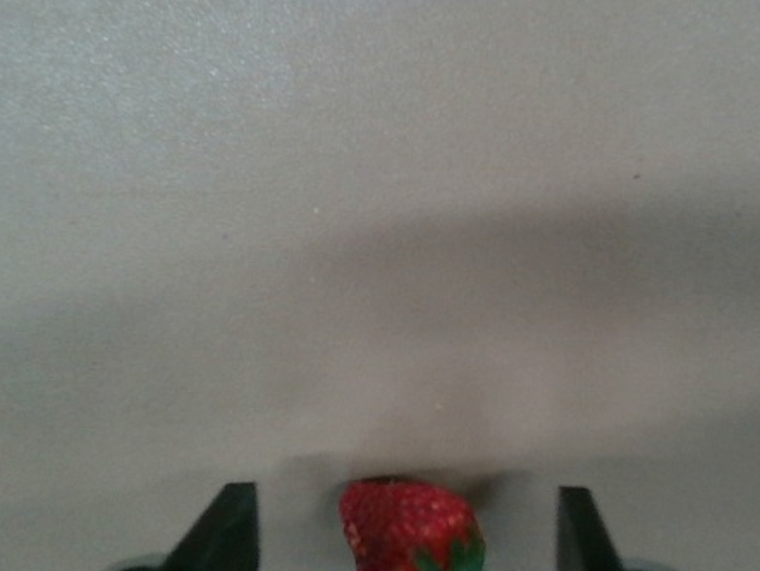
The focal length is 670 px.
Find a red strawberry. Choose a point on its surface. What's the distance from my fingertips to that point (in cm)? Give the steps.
Where the fingertips would meet: at (412, 513), depth ≈ 16.4 cm
Red strawberry: at (411, 534), depth ≈ 15.9 cm
Forward = object depth - fingertip depth = 15.9 - 16.4 = -0.5 cm
Right of the fingertips ≈ 0.0 cm
Down from the fingertips ≈ 0.3 cm
Total distance = √(forward² + right² + down²) = √((-0.5)² + 0.0² + 0.3²) = 0.6 cm
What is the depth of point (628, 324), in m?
0.17
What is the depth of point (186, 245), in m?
0.16
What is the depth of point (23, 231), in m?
0.16
